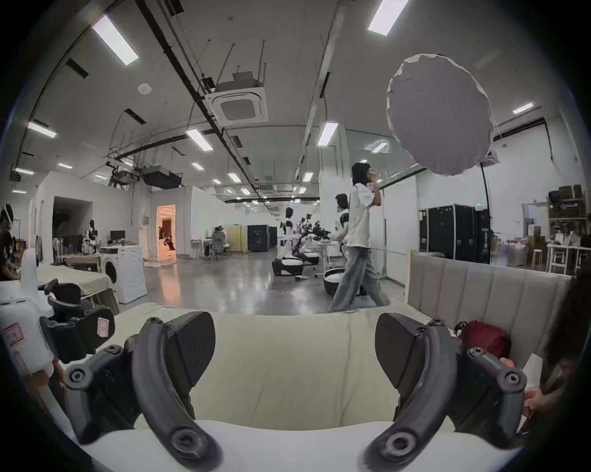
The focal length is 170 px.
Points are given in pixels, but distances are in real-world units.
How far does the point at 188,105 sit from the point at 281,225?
4658 mm

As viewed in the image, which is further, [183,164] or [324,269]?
[183,164]

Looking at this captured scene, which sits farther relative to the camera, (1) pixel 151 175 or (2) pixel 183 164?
(2) pixel 183 164

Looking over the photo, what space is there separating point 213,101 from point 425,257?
3556mm

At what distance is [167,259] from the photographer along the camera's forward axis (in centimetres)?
573.5

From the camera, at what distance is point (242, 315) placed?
3.312 feet

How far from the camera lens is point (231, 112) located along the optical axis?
258.6 cm

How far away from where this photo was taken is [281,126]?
5.894 metres

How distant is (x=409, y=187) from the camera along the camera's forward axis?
2269mm

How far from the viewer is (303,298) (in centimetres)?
254.6

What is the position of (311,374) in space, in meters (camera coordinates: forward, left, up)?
(0.498, -0.055, -0.498)

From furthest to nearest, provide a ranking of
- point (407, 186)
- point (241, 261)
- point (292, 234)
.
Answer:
point (241, 261), point (292, 234), point (407, 186)

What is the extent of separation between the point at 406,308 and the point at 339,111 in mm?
6280

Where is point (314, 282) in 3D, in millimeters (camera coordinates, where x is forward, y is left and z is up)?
(3321, -362, -902)

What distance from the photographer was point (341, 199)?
8.448ft

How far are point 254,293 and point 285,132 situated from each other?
6.287 meters

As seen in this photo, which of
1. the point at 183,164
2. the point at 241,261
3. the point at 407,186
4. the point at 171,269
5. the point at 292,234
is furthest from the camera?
the point at 183,164

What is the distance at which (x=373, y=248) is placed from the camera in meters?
3.616

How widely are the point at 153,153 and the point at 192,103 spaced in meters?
3.805

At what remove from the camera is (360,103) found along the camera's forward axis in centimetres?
431.7

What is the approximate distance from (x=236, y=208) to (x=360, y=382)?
8.958m

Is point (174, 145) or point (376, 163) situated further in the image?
point (376, 163)

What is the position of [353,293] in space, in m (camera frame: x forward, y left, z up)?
(1.690, -0.605, -0.588)
